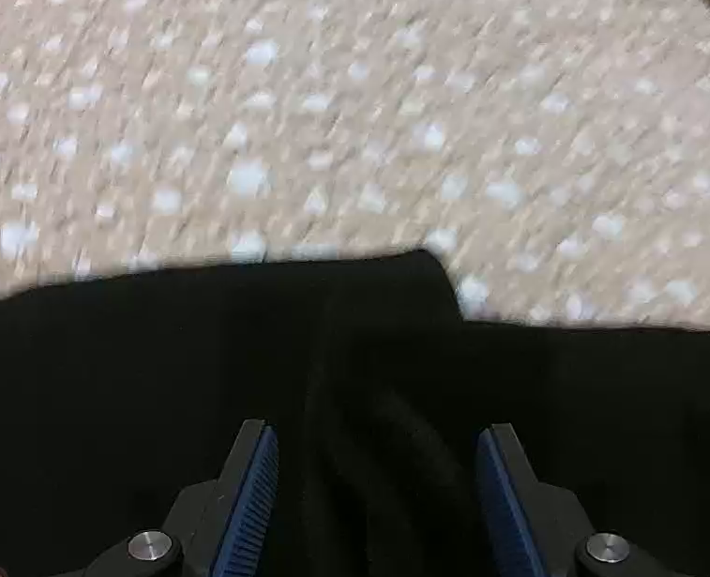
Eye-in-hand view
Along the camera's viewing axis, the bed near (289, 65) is 0.278 m out.
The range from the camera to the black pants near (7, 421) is 0.142 m.
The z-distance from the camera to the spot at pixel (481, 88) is 0.300 m.
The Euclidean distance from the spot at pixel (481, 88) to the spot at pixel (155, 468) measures 0.254 m.
